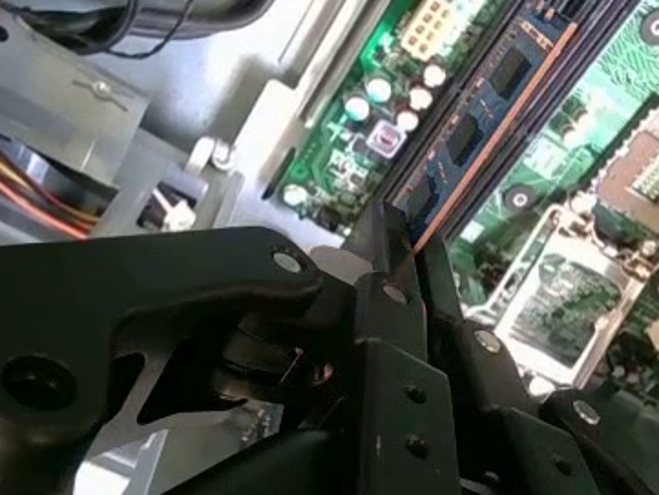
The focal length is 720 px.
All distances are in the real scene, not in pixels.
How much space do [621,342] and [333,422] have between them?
24.1cm

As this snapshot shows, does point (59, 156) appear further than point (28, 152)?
No

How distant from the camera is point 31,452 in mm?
65

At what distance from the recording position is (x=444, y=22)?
23.4 centimetres

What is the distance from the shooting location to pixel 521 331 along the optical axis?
0.288 m

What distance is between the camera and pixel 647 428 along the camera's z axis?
1.053 ft

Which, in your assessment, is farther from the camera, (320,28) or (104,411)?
(320,28)

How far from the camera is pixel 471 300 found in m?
0.289

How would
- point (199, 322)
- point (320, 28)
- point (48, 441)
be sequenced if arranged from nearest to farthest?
1. point (48, 441)
2. point (199, 322)
3. point (320, 28)

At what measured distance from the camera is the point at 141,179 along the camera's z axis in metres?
0.242

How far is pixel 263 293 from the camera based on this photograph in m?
0.102

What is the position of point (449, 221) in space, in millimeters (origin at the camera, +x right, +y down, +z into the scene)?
(46, -9, 271)

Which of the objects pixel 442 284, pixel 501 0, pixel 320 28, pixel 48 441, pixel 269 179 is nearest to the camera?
pixel 48 441

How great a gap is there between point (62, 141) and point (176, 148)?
0.054 m

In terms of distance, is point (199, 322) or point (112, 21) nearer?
point (199, 322)

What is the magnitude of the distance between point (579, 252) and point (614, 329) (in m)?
0.036

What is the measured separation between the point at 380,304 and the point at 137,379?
0.129 ft

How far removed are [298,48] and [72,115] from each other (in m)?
0.085

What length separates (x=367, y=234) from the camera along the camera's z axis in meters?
0.145

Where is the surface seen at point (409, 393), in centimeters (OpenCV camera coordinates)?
(1.0, 1.9, 9.2)

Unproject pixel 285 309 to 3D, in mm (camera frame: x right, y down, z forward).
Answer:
(-6, 9, 106)

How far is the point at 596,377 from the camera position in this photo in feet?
1.030
